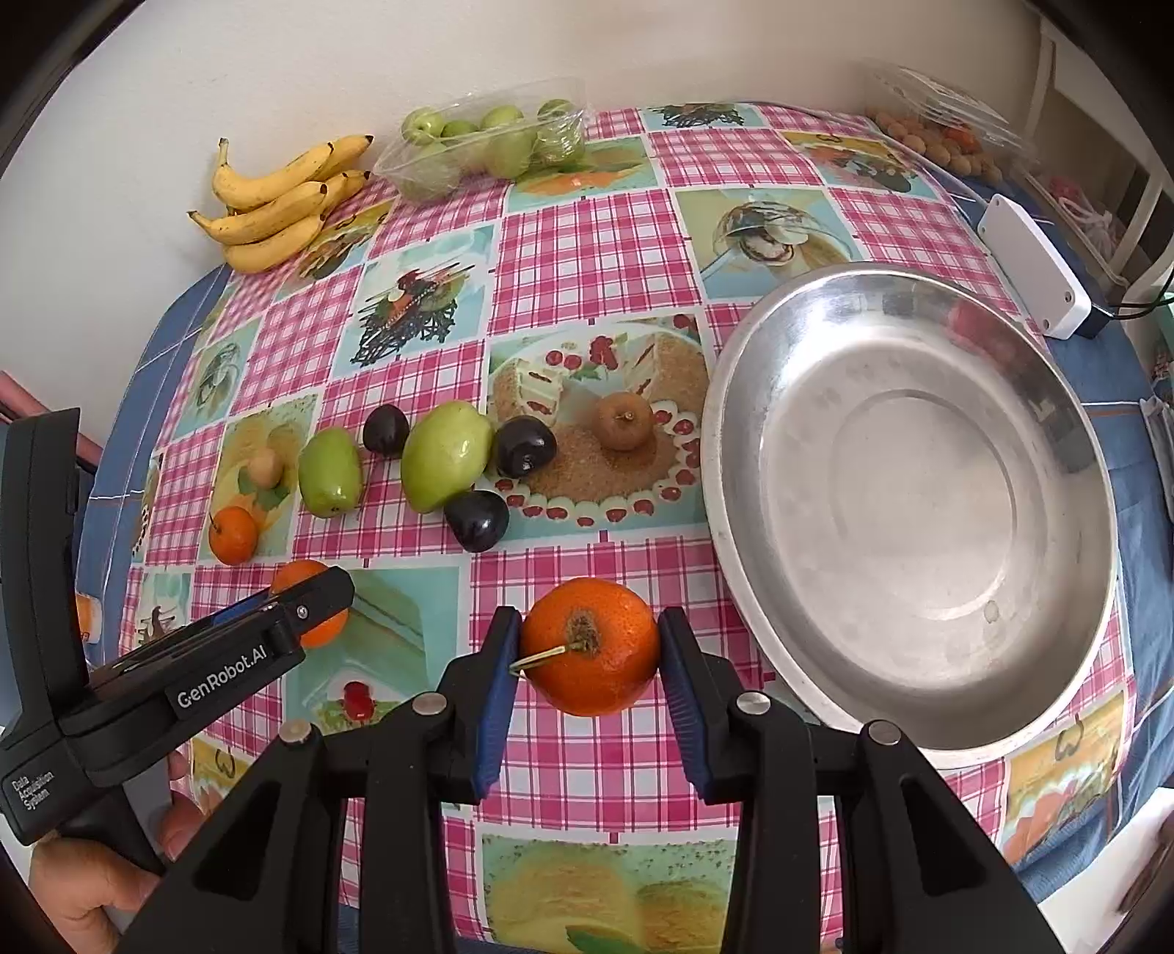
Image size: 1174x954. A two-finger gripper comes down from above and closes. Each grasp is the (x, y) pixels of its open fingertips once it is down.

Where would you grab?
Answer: [[230, 584], [255, 495]]

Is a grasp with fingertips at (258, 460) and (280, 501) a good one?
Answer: Yes

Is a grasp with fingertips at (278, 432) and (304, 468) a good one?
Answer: No

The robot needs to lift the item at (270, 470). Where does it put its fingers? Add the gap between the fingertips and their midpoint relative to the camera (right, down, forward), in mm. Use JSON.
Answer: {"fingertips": [[256, 489], [289, 451]], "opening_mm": 36, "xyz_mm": [-200, -22, 238]}

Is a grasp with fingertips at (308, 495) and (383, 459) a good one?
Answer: Yes

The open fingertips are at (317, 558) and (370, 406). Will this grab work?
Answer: Yes

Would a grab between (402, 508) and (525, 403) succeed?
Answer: Yes

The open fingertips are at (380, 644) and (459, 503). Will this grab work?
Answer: No

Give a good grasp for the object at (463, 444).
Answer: [[412, 540], [544, 400]]

